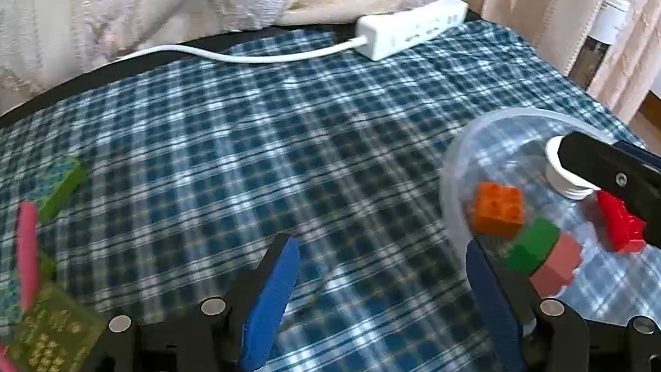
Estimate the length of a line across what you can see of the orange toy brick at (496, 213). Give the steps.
True span ≈ 3.5 cm
Edges: (493, 235), (502, 185)
Span in pixels = √((502 − 493)² + (235 − 185)²) = 51 px
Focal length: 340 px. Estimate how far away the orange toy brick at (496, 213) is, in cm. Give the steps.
Depth = focal length × true span / span in pixels = 340 × 3.5 / 51 = 23.3 cm
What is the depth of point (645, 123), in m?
1.841
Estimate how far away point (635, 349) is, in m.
0.052
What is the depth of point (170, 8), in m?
0.294
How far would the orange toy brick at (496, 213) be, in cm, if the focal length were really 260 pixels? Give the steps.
Depth = focal length × true span / span in pixels = 260 × 3.5 / 51 = 17.8 cm
